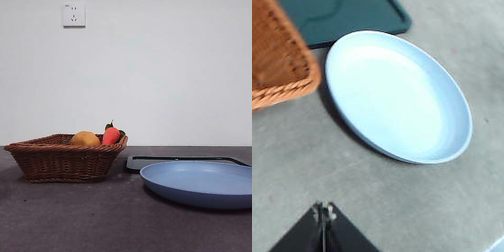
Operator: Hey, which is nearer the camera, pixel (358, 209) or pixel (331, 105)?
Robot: pixel (358, 209)
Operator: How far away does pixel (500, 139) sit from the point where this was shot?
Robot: 58.6 cm
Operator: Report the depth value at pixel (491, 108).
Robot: 62.1 cm
